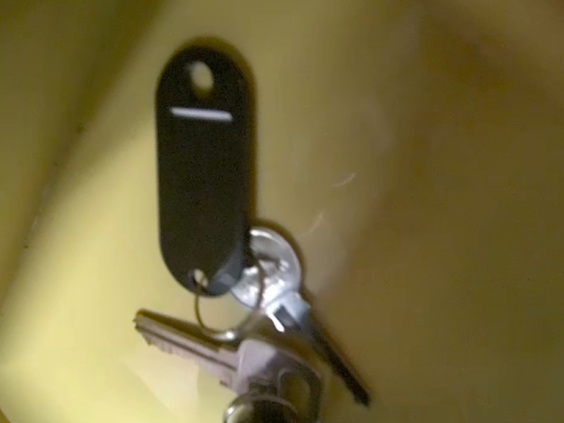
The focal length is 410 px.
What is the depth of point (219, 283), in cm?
9.0
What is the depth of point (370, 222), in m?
0.078
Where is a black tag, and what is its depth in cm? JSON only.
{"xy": [206, 91], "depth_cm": 7.9}
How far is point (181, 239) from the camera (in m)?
0.092
